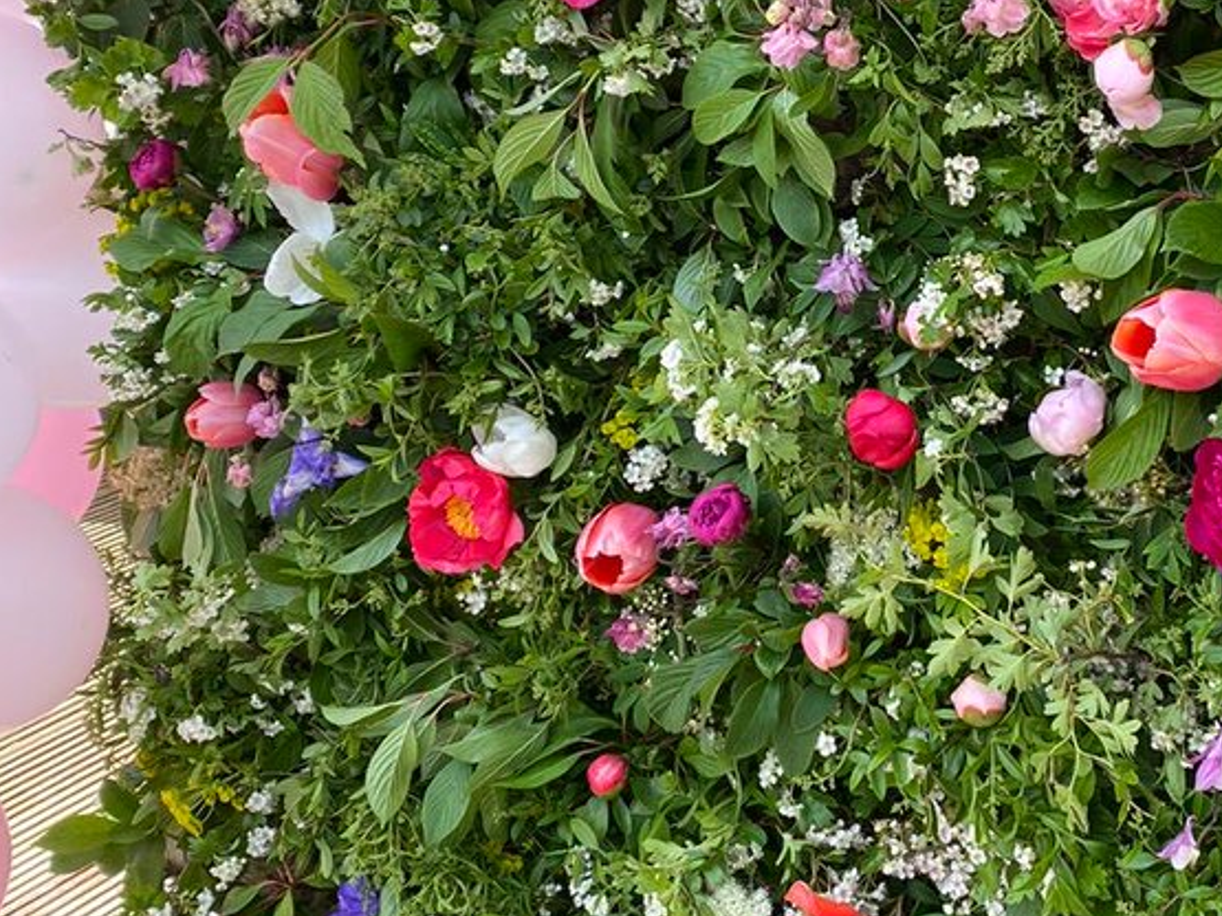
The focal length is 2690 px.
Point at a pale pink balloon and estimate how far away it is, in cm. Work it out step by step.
Location: (18, 608)
Opposite edges: (14, 725), (23, 494)
Size in the image = sqrt((23 - 14)**2 + (725 - 494)**2) = 231 px
Real size ~ 17.7 cm
Distance from the camera = focal length * real size / size in the image = 2690 * 17.7 / 231 = 206.1 cm
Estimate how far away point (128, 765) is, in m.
2.26
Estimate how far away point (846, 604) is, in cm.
181.1
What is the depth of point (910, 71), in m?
1.74
